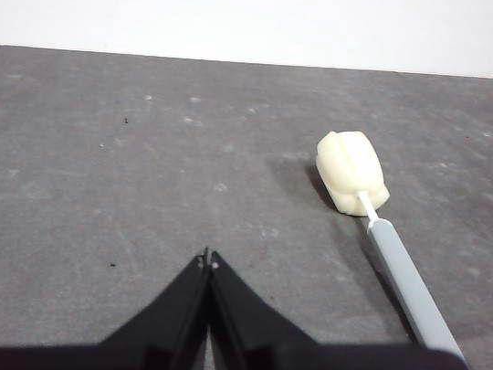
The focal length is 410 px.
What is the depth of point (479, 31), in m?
0.766
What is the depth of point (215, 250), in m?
0.315
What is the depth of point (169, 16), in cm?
67.8
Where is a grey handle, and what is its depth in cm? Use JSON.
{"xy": [423, 313], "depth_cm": 26.3}
